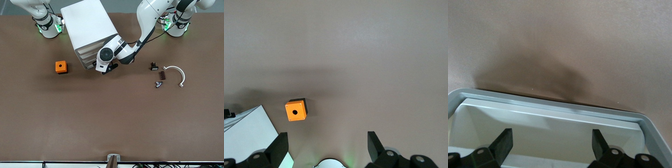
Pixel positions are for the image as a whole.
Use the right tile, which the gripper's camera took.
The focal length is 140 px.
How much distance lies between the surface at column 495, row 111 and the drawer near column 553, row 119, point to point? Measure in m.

0.08

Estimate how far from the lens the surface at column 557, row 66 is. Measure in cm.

17

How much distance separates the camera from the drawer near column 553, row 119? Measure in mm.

184

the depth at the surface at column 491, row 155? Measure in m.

0.11

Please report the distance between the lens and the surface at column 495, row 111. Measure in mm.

183

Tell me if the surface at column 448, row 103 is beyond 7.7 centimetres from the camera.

Yes

